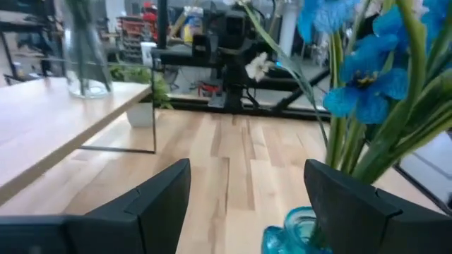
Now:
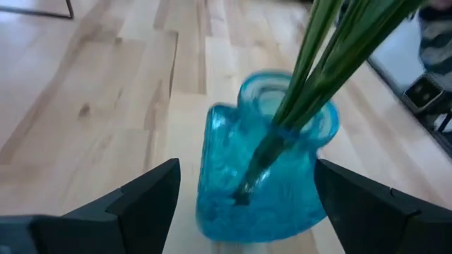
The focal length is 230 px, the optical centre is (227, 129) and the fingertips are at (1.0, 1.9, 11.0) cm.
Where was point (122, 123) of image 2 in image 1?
[190, 236]
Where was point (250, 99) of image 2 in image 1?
[292, 226]
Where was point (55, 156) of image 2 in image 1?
out of view
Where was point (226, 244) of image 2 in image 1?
out of view
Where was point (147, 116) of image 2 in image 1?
[209, 230]
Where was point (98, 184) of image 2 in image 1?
out of view
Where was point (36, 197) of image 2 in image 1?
out of view
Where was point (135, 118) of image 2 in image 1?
[199, 231]
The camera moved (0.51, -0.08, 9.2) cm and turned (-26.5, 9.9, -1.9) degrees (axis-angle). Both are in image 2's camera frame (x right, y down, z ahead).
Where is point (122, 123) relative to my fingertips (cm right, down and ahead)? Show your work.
Match in image 1: (190, 236)
Lens distortion: small
Without the rotation = (190, 236) rotated by (26.5, -9.9, 1.9) degrees = (151, 123)
Shift in x = 151 - 122 = 29 px
Pixels from centre = 151 - 227 = -76 px
Depth = (focal length × move right - pixels from centre × move ahead) / shift = (230 × 0.51 - (-76) × 9.2) / 29 = (117.3 - (-699.2)) / 29 = 816.5 / 29 = 28.2 cm
Right of the camera ≈ -13.0 cm
Down from the camera ≈ -0.7 cm
Offset = (right, down, depth) - fingertips = (-13.0, -0.7, 28.2) - (1.0, 1.9, 11.0) = (-14.0, -2.6, 17.2) cm
Is that point where the fingertips would close? no
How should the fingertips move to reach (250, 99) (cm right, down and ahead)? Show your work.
Match in image 1: (292, 226)
Lens distortion: small, but there's too little parallax to triangulate reliably
Depth by eye ≈ 12.1 cm
Right of the camera = (x - centre x) × depth / focal length = (250 - 227) × 12.1 / 230 = 1.2 cm
Down from the camera = (y - centre y) × depth / focal length = (99 - 129) × 12.1 / 230 = -1.6 cm
Offset = (right, down, depth) - fingertips = (1.2, -1.6, 12.1) - (1.0, 1.9, 11.0) = (0.2, -3.5, 1.1) cm
Is that point where the fingertips would close? no
